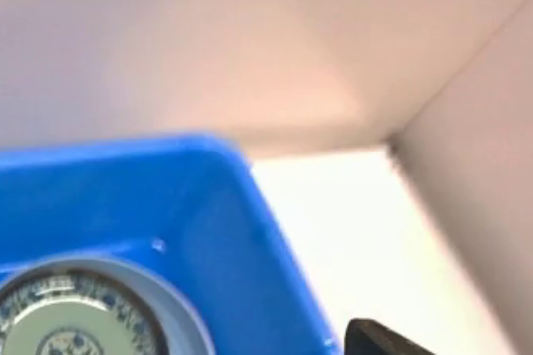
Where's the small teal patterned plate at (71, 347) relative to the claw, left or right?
Left
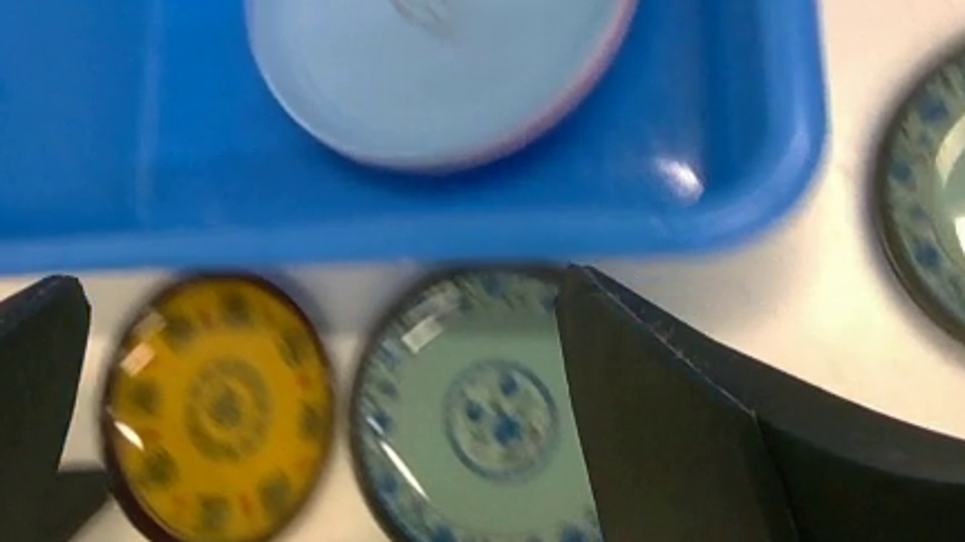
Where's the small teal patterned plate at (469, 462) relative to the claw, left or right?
Right
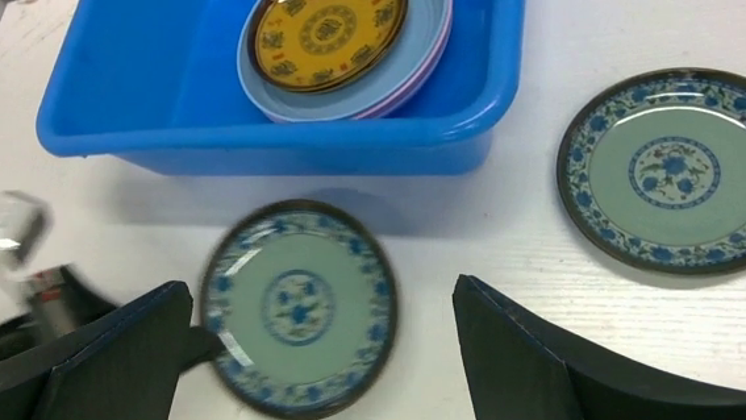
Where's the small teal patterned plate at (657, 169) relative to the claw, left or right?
Right
